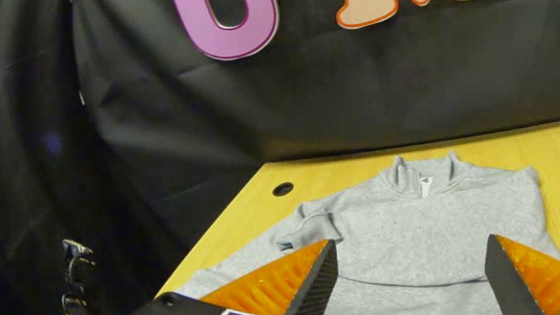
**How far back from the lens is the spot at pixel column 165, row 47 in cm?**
65.5 centimetres

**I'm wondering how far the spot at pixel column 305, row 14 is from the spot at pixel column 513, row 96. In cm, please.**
45.3 centimetres

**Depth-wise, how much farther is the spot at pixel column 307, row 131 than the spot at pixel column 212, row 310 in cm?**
60.5 centimetres

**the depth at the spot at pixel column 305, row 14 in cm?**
52.0 centimetres

